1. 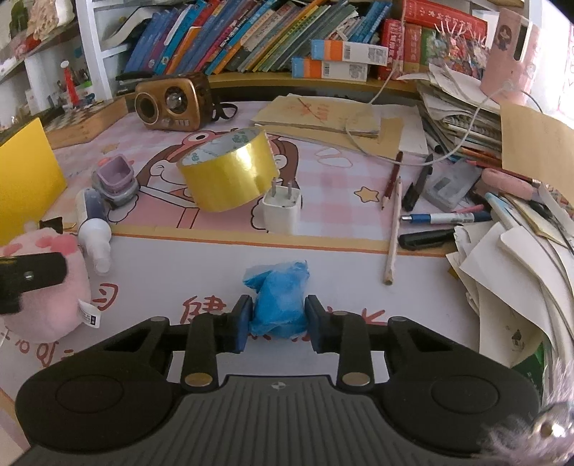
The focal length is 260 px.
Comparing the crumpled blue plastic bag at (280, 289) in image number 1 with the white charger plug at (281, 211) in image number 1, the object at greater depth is the white charger plug.
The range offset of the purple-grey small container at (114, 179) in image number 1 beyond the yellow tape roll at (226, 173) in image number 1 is 4.5 centimetres.
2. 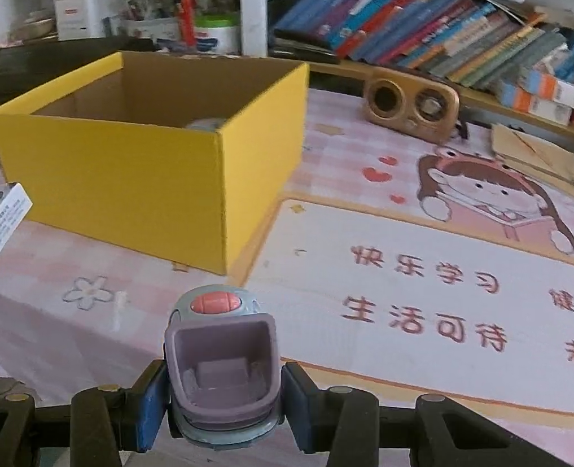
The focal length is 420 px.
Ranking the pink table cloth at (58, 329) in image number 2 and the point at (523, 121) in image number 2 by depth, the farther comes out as the point at (523, 121) in image number 2.
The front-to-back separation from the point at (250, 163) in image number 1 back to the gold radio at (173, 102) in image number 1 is 13.8 centimetres.
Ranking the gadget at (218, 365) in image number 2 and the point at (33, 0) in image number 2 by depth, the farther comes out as the point at (33, 0) in image number 2.
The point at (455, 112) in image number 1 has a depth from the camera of 25.7 centimetres.
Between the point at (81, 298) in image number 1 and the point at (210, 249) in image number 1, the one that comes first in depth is the point at (81, 298) in image number 1.
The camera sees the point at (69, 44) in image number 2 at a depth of 76.9 centimetres.
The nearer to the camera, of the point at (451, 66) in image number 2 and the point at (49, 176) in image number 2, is the point at (49, 176) in image number 2.
